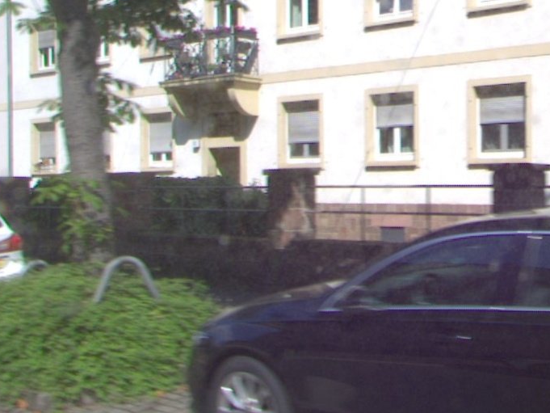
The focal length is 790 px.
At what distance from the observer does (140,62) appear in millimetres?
23592

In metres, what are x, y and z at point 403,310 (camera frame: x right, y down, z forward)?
(0.65, 0.51, 4.00)

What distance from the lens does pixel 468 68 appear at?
1587 cm

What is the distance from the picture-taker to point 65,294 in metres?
7.08

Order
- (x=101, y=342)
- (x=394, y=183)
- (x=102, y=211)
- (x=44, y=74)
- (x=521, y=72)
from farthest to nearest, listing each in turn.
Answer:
1. (x=44, y=74)
2. (x=394, y=183)
3. (x=521, y=72)
4. (x=102, y=211)
5. (x=101, y=342)

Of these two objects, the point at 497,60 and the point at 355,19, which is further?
the point at 355,19

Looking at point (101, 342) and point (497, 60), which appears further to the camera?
point (497, 60)

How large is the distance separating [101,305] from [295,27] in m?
13.7

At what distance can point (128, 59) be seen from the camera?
2394cm

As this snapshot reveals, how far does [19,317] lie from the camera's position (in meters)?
6.92

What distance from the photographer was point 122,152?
24.2m

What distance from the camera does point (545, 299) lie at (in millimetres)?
3718

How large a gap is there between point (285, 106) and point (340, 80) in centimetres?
188

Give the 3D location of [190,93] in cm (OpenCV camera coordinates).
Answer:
(-208, -282, 2166)

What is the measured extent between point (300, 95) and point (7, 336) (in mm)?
13070

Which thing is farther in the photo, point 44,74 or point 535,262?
point 44,74

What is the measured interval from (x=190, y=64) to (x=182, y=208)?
354 inches

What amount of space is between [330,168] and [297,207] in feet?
25.0

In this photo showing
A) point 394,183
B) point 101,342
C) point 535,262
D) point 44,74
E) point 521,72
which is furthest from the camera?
point 44,74

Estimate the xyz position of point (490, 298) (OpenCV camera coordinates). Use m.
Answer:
(1.04, 0.44, 3.76)

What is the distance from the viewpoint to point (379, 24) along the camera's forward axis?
17391 mm

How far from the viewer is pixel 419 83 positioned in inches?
660

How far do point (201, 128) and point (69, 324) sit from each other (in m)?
15.4
